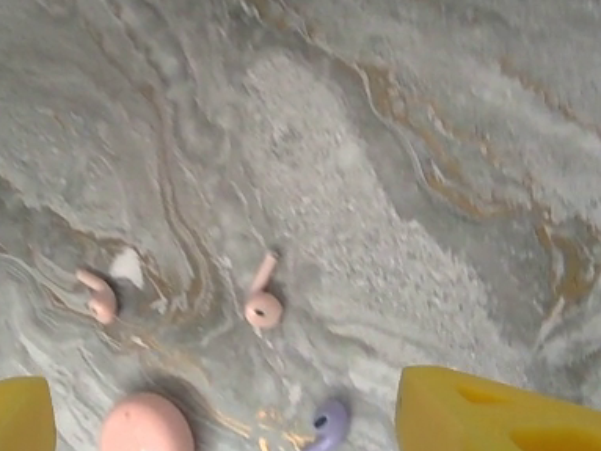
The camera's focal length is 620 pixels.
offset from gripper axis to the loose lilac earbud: 4 centimetres right, 13 centimetres down
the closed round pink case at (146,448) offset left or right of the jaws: 3 centimetres left
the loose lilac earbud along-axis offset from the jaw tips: 11 centimetres
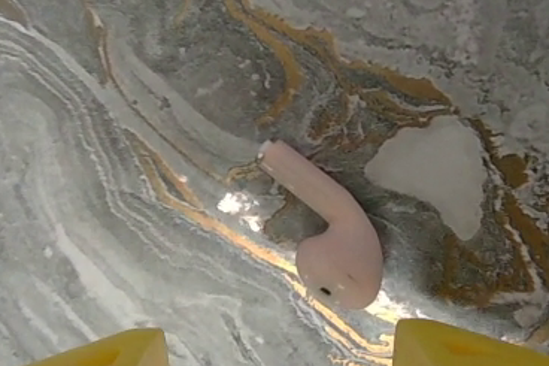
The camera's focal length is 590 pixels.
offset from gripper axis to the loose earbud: 1 centimetre right, 1 centimetre up
